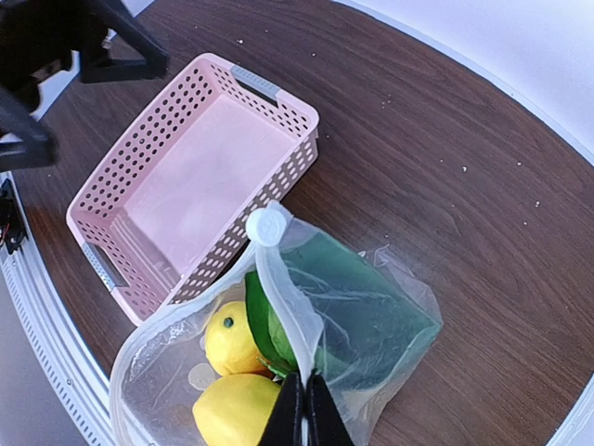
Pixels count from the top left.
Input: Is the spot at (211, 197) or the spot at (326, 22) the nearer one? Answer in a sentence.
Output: The closer one is the spot at (211, 197).
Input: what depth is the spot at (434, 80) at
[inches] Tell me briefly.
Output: Approximately 15.7 inches.
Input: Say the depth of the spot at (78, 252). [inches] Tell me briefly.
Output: Maybe 16.5 inches.
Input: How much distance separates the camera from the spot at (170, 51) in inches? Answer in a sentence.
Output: That's 19.9 inches.
